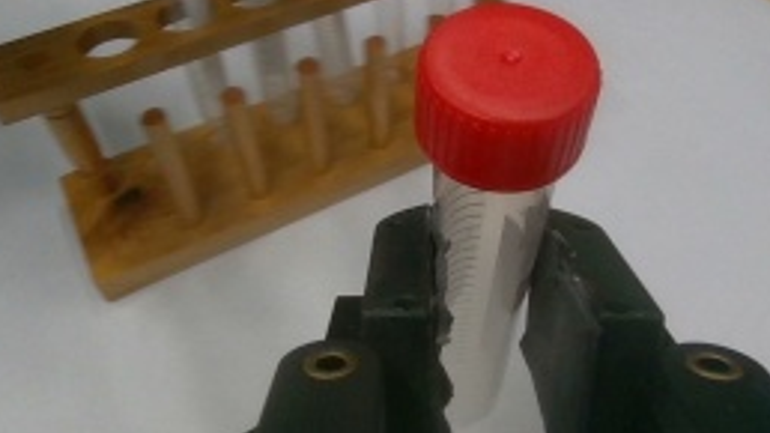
1. How wide does the red cap at (505, 67) measure?
Approx. 1.6 centimeters
2. What's the as-the-crow-flies distance from the red cap at (505, 67) to the wooden tube rack at (264, 168)?
Approx. 23.1 centimeters
3. When you look at this photo, can you tell me which of the two, the red cap at (505, 67) or the wooden tube rack, is positioned farther away from the camera that took it?
The wooden tube rack
